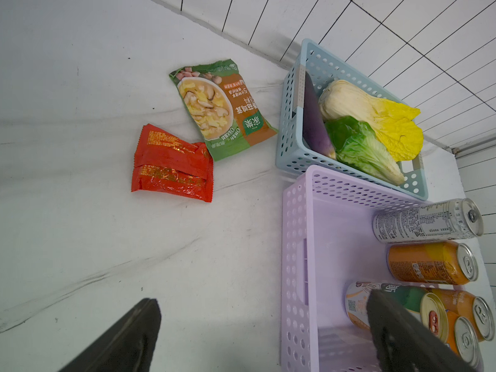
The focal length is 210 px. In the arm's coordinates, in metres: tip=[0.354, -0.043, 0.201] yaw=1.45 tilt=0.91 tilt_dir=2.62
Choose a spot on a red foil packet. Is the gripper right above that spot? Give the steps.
Red foil packet: pixel (174, 164)
Going straight down, the gripper lands at: (179, 281)
Gap right in the picture ≈ -0.024 m
Gap up in the picture ≈ 0.126 m
Picture right, in the arm's axes = (cos(yaw), sin(yaw)) = (cos(1.45), sin(1.45)) = (0.121, 0.993)
Picture up, in the arm's axes = (-sin(yaw), cos(yaw)) = (-0.993, 0.121)
Move = gap right × picture right + gap up × picture up = -0.024 × (0.121, 0.993) + 0.126 × (-0.993, 0.121) = (-0.128, -0.009) m
New position = tip + move = (0.354, -0.043) + (-0.128, -0.009) = (0.226, -0.052) m
Distance to move = √((-0.128)² + (-0.009)²) = 0.128 m
Lined up (within 0.02 m)? 0.128 ≥ 0.02, so no
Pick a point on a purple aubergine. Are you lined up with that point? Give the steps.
Purple aubergine: pixel (316, 137)
Going straight down, the gripper lands at: (179, 281)
Gap right in the picture ≈ 0.183 m
Gap up in the picture ≈ 0.199 m
Picture right, in the arm's axes = (cos(yaw), sin(yaw)) = (cos(1.45), sin(1.45)) = (0.121, 0.993)
Picture up, in the arm's axes = (-sin(yaw), cos(yaw)) = (-0.993, 0.121)
Move = gap right × picture right + gap up × picture up = 0.183 × (0.121, 0.993) + 0.199 × (-0.993, 0.121) = (-0.175, 0.206) m
New position = tip + move = (0.354, -0.043) + (-0.175, 0.206) = (0.179, 0.163) m
Distance to move = √((-0.175)² + 0.206²) = 0.270 m
Lined up (within 0.02 m)? 0.270 ≥ 0.02, so no
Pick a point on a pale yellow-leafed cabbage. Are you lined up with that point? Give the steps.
Pale yellow-leafed cabbage: pixel (388, 117)
Going straight down, the gripper lands at: (179, 281)
Gap right in the picture ≈ 0.328 m
Gap up in the picture ≈ 0.256 m
Picture right, in the arm's axes = (cos(yaw), sin(yaw)) = (cos(1.45), sin(1.45)) = (0.121, 0.993)
Picture up, in the arm's axes = (-sin(yaw), cos(yaw)) = (-0.993, 0.121)
Move = gap right × picture right + gap up × picture up = 0.328 × (0.121, 0.993) + 0.256 × (-0.993, 0.121) = (-0.215, 0.357) m
New position = tip + move = (0.354, -0.043) + (-0.215, 0.357) = (0.139, 0.314) m
Distance to move = √((-0.215)² + 0.357²) = 0.417 m
Lined up (within 0.02 m)? 0.417 ≥ 0.02, so no
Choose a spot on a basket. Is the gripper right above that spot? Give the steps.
Basket: pixel (326, 68)
Going straight down, the gripper lands at: (179, 281)
Gap right in the picture ≈ 0.215 m
Gap up in the picture ≈ 0.336 m
Picture right, in the arm's axes = (cos(yaw), sin(yaw)) = (cos(1.45), sin(1.45)) = (0.121, 0.993)
Picture up, in the arm's axes = (-sin(yaw), cos(yaw)) = (-0.993, 0.121)
Move = gap right × picture right + gap up × picture up = 0.215 × (0.121, 0.993) + 0.336 × (-0.993, 0.121) = (-0.308, 0.254) m
New position = tip + move = (0.354, -0.043) + (-0.308, 0.254) = (0.046, 0.211) m
Distance to move = √((-0.308)² + 0.254²) = 0.399 m
Lined up (within 0.02 m)? 0.399 ≥ 0.02, so no
